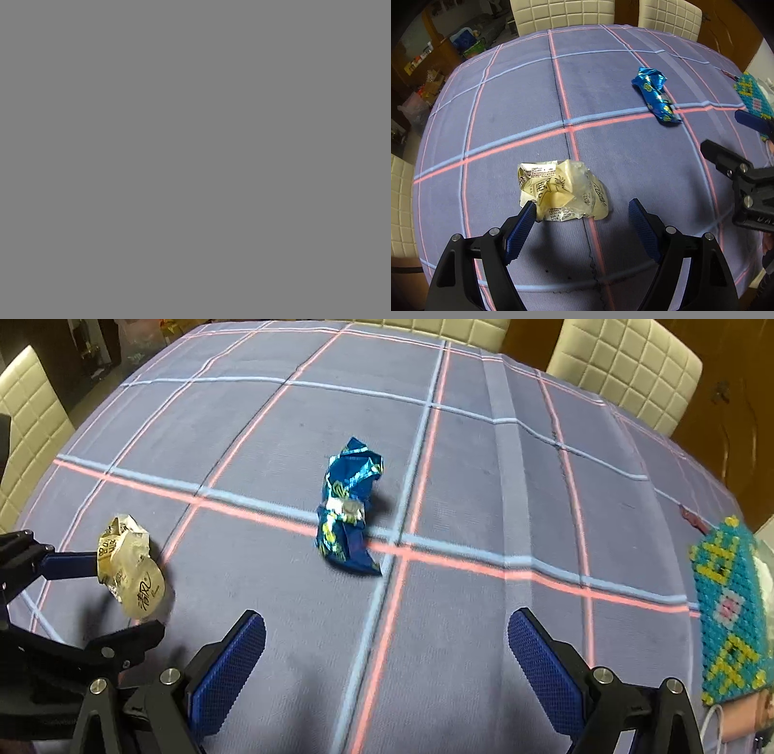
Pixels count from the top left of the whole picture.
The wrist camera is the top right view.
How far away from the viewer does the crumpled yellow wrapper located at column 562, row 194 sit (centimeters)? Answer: Roughly 10.7 cm from the viewpoint.
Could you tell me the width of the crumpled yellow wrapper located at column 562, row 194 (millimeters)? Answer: Approximately 72 mm.
